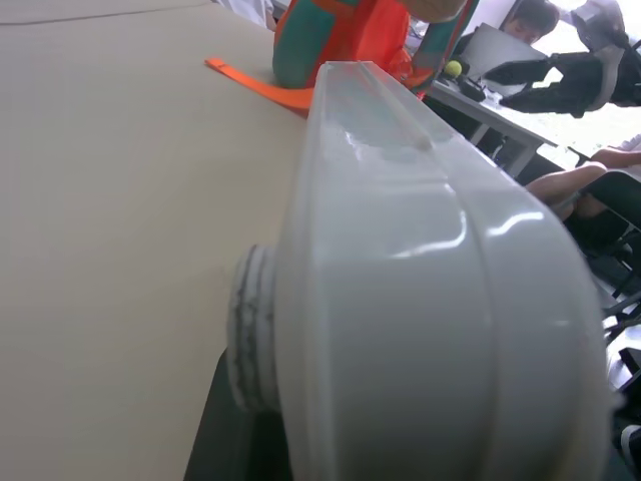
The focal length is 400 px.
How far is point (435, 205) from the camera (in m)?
0.061
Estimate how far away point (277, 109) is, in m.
0.383
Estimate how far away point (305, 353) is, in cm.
5.0
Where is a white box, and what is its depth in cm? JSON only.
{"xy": [421, 302], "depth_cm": 5.1}
